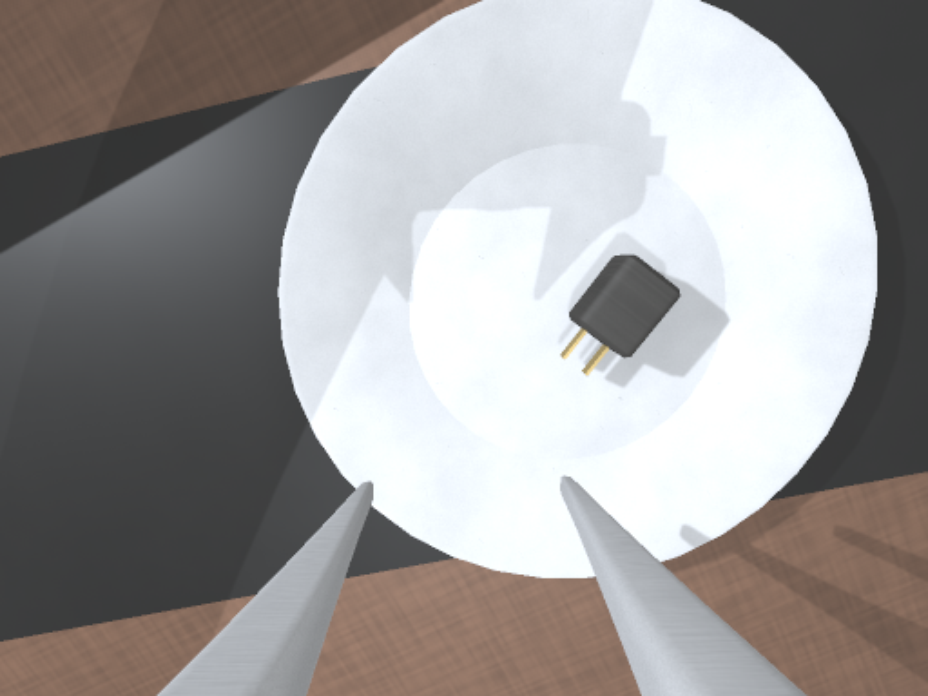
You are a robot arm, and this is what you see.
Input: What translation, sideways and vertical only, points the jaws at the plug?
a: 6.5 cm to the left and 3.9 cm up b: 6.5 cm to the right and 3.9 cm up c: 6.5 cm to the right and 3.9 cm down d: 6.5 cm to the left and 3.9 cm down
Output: b: 6.5 cm to the right and 3.9 cm up
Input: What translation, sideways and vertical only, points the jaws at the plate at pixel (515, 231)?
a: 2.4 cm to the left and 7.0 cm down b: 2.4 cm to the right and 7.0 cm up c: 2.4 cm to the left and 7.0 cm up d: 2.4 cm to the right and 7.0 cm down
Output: b: 2.4 cm to the right and 7.0 cm up
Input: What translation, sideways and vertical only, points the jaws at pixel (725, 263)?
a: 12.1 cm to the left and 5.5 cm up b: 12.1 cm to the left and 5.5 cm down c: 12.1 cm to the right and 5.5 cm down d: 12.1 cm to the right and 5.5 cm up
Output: d: 12.1 cm to the right and 5.5 cm up
